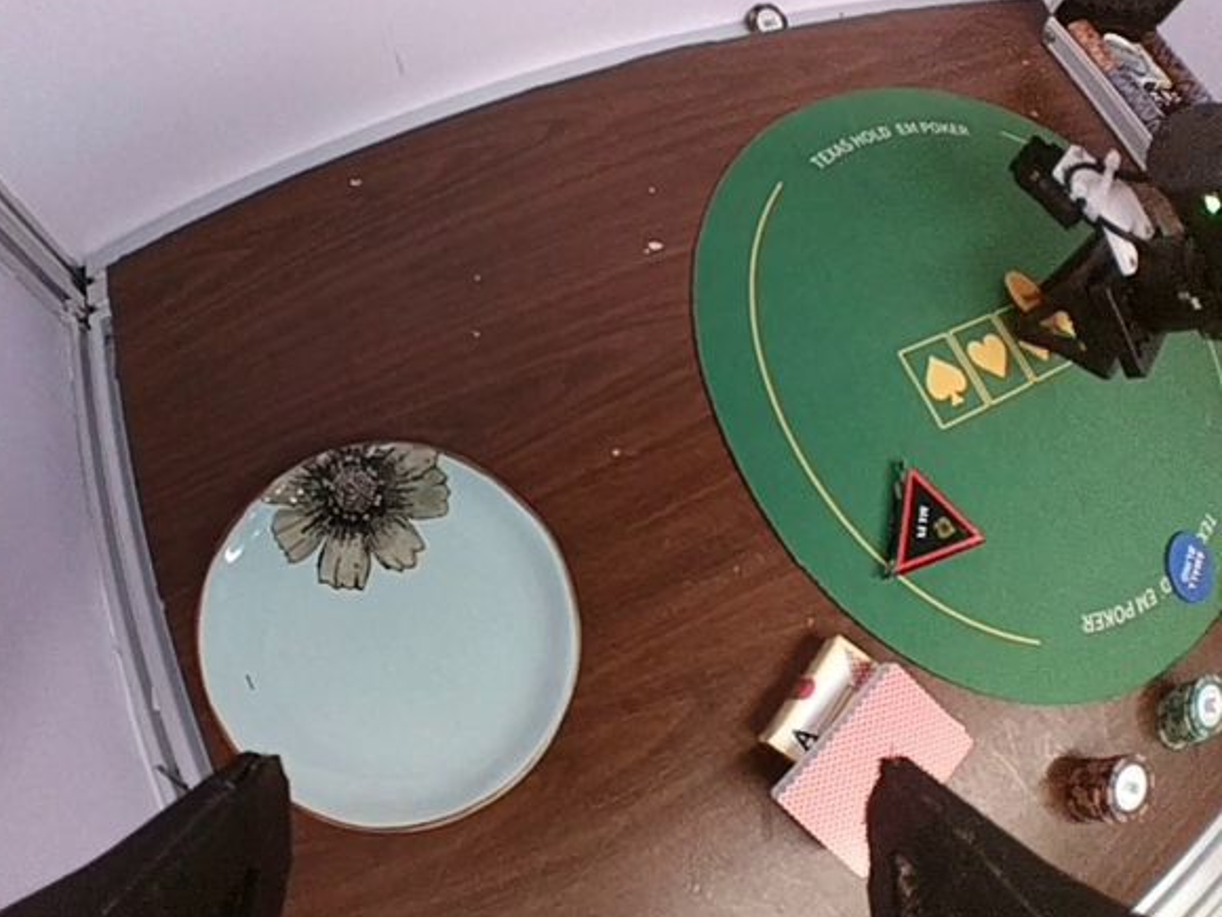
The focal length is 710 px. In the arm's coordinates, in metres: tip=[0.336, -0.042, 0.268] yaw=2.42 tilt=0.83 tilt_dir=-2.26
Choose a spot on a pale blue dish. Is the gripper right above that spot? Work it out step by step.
Pale blue dish: at (409, 696)
Going straight down, the gripper lands at: (586, 750)
Error right in the picture ≈ -0.088 m
Error up in the picture ≈ 0.025 m
Picture right, in the arm's axes = (cos(yaw), sin(yaw)) = (cos(2.42), sin(2.42)) = (-0.751, 0.661)
Picture up, in the arm's axes = (-sin(yaw), cos(yaw)) = (-0.661, -0.751)
Move = error right × picture right + error up × picture up = -0.088 × (-0.751, 0.661) + 0.025 × (-0.661, -0.751) = (0.050, -0.077) m
Goal = tip + move = (0.336, -0.042) + (0.050, -0.077) = (0.386, -0.119) m
Distance to move = √(0.050² + (-0.077)²) = 0.092 m
Lined up (within 0.02 m)? 0.092 ≥ 0.02, so no
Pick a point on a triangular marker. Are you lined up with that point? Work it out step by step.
Triangular marker: at (934, 528)
Going straight down, the gripper lands at: (586, 750)
Error right in the picture ≈ 0.194 m
Error up in the picture ≈ 0.109 m
Picture right, in the arm's axes = (cos(yaw), sin(yaw)) = (cos(2.42), sin(2.42)) = (-0.751, 0.661)
Picture up, in the arm's axes = (-sin(yaw), cos(yaw)) = (-0.661, -0.751)
Move = error right × picture right + error up × picture up = 0.194 × (-0.751, 0.661) + 0.109 × (-0.661, -0.751) = (-0.218, 0.046) m
Goal = tip + move = (0.336, -0.042) + (-0.218, 0.046) = (0.118, 0.004) m
Distance to move = √((-0.218)² + 0.046²) = 0.223 m
Lined up (within 0.02 m)? 0.223 ≥ 0.02, so no
